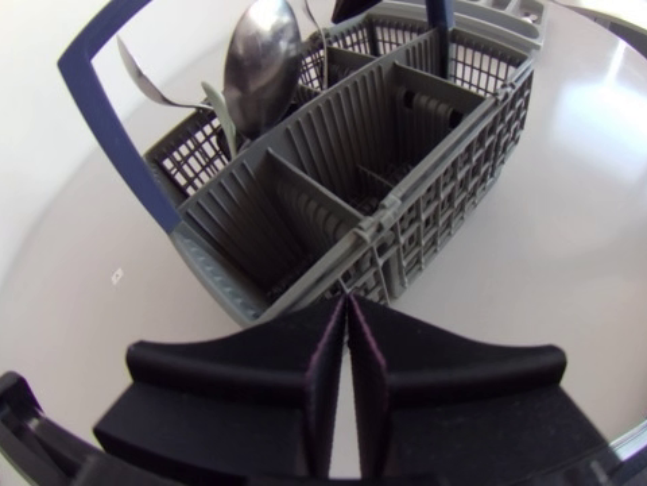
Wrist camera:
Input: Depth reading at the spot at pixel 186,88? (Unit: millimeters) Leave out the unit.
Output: 482
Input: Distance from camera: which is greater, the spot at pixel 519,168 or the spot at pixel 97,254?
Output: spot at pixel 97,254
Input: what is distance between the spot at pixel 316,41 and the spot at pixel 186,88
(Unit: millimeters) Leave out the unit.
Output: 387
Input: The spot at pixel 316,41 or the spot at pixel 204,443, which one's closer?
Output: spot at pixel 204,443
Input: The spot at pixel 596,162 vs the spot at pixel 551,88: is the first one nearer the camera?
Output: Yes
